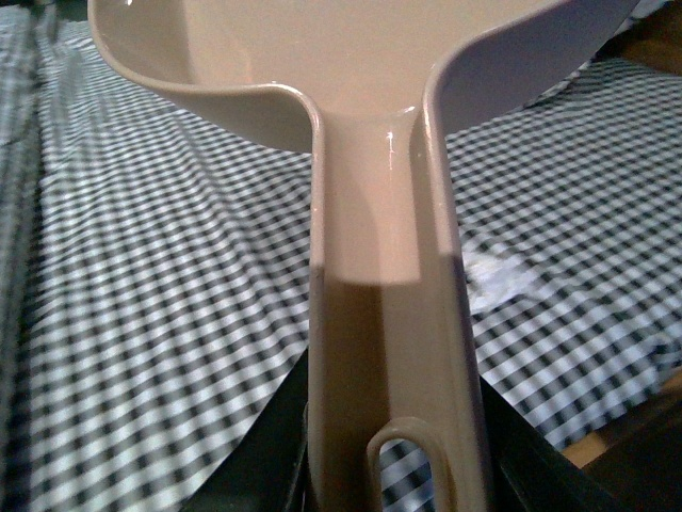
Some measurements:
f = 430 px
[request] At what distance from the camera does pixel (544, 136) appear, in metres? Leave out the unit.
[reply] 0.666
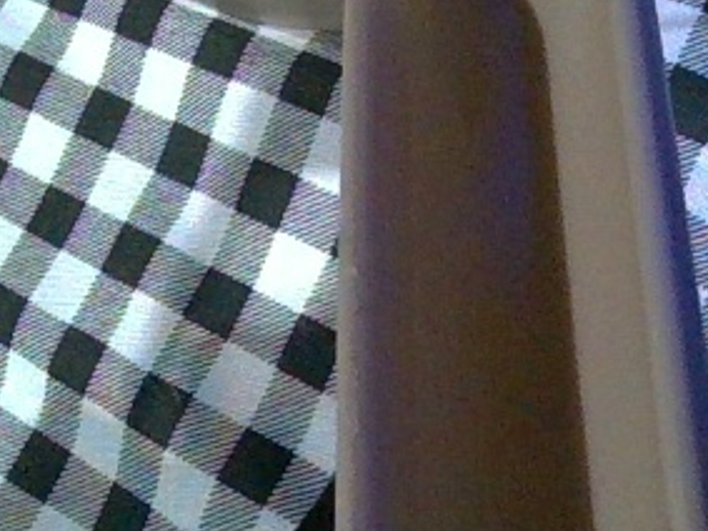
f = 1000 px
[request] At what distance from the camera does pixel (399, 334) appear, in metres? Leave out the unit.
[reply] 0.086
